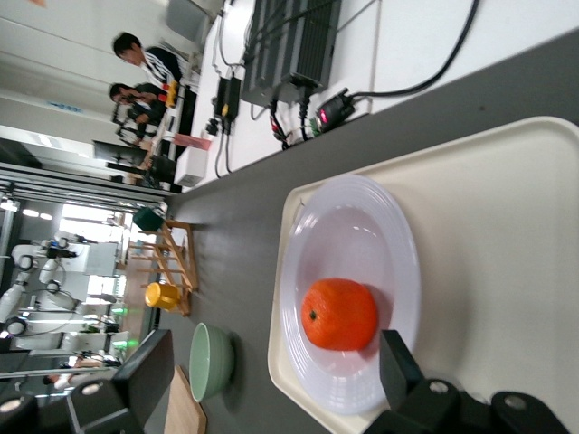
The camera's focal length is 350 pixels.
Which direction in the image, down or up, should the orange at <338, 306> be moved toward the plate at <350, 232>?
=> up
Is the orange at <338, 306> narrow enough to fit between gripper fingers opened all the way to 90 millimeters?
=> yes
